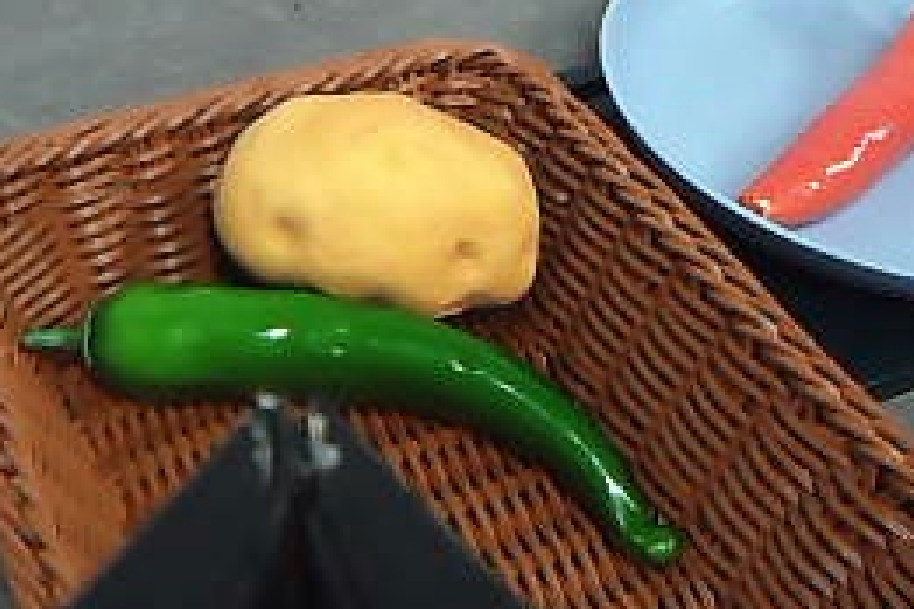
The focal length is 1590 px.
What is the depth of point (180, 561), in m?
0.101
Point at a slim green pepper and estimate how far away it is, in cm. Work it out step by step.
Position in the image: (152, 341)
Endpoints: (107, 300), (629, 470)
Span in pixels = √((629 − 107)² + (470 − 300)²) = 549 px
Actual span ≈ 14.3 cm
Distance = focal length × actual span / span in pixels = 1590 × 14.3 / 549 = 41.4 cm
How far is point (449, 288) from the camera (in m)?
0.423
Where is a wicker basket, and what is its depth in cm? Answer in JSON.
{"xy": [845, 607], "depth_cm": 35.2}
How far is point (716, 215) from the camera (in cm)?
47.9
